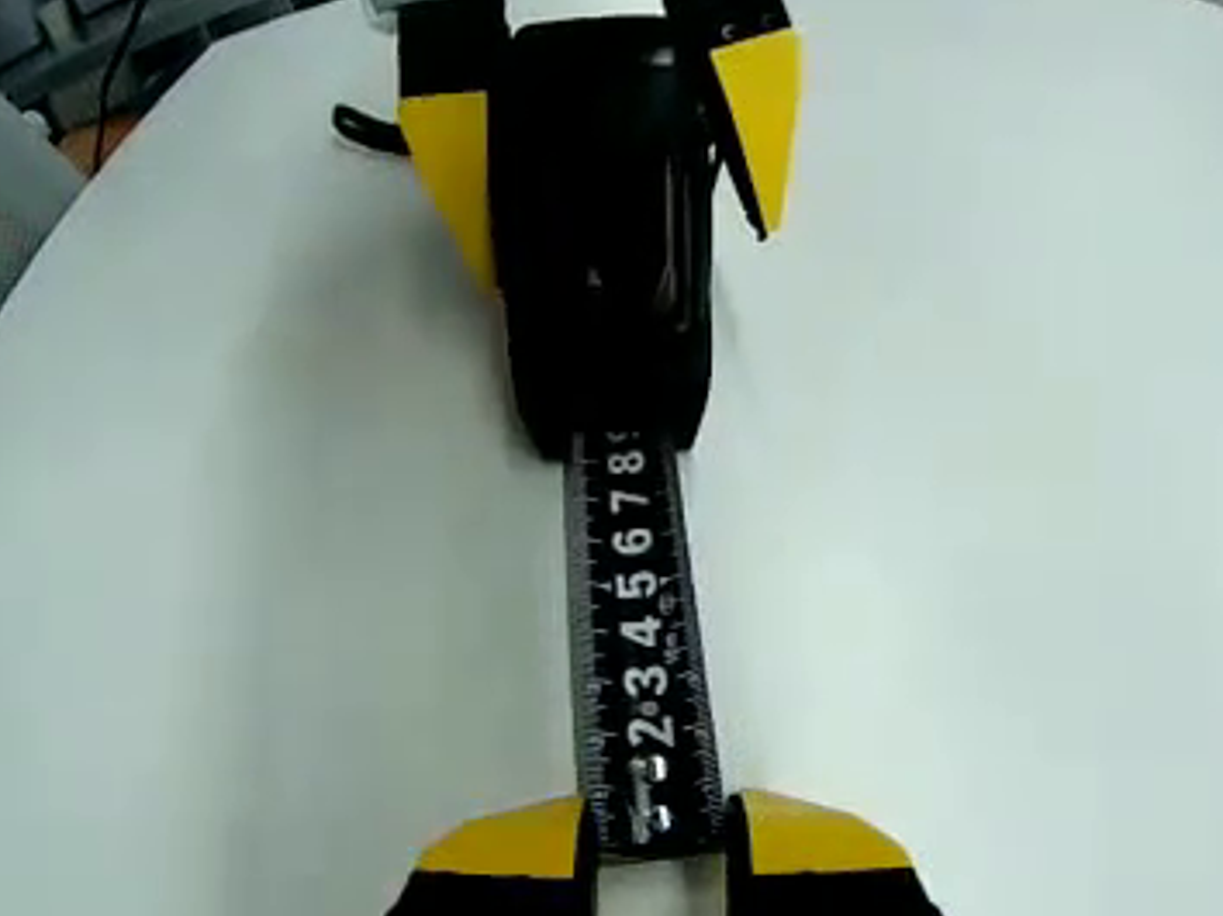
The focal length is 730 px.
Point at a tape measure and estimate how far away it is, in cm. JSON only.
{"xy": [651, 786], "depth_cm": 11.5}
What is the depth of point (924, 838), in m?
0.120
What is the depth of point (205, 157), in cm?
30.1
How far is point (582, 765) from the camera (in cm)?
12.0
